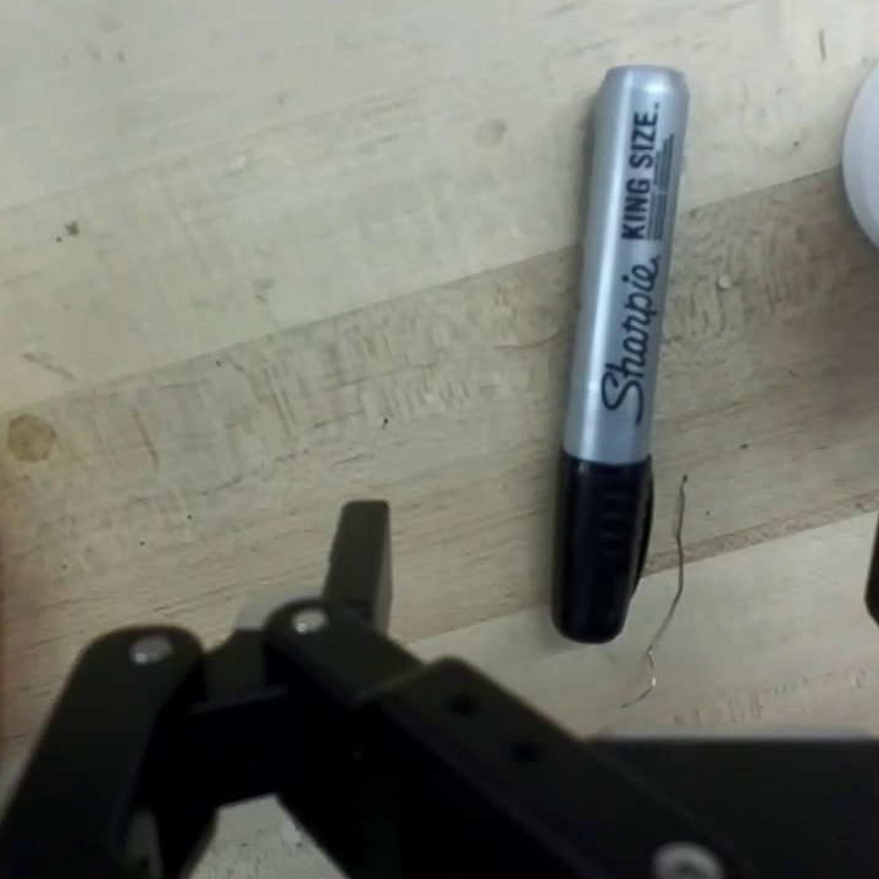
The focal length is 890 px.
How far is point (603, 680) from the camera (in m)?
0.258
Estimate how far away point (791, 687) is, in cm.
26.2
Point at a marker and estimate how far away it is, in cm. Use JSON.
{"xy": [641, 99], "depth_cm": 19.7}
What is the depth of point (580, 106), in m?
0.215
